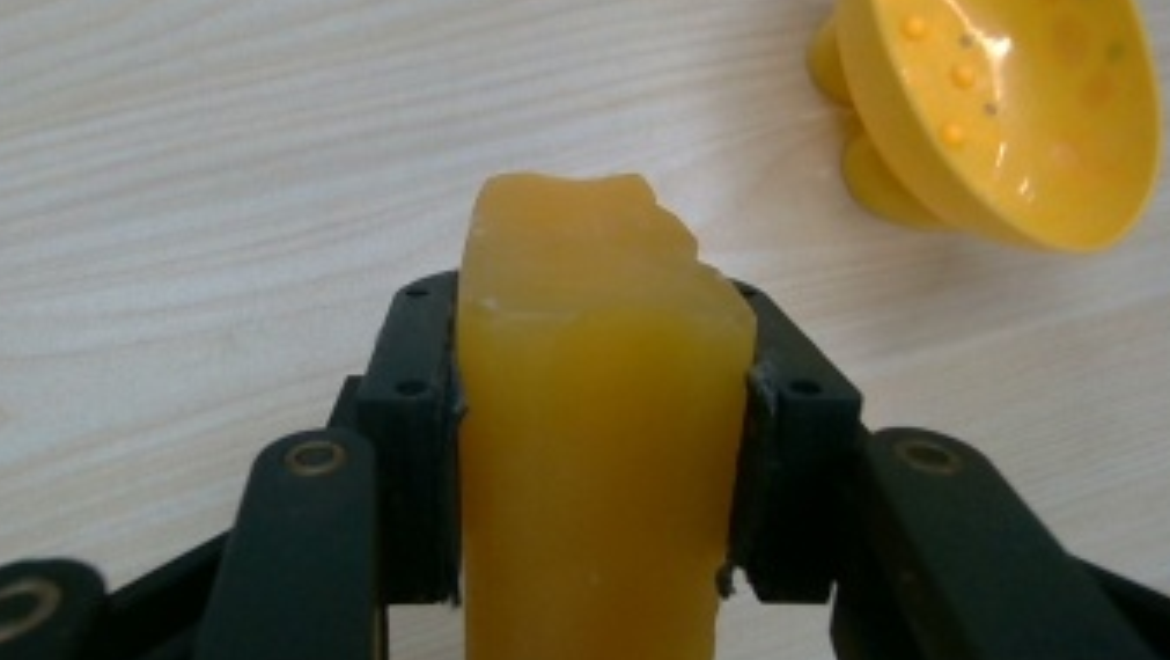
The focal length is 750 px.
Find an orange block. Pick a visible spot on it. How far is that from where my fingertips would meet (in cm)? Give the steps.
Where the fingertips would meet: at (582, 324), depth ≈ 11.2 cm
Orange block: at (595, 439), depth ≈ 7.8 cm
Forward = object depth - fingertip depth = 7.8 - 11.2 = -3.4 cm
Right of the fingertips ≈ -0.2 cm
Down from the fingertips ≈ 1.0 cm
Straight-line distance = √(forward² + right² + down²) = √((-3.4)² + (-0.2)² + 1.0²) = 3.5 cm
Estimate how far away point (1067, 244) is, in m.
0.19
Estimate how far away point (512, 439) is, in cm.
7.9
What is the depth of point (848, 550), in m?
0.07
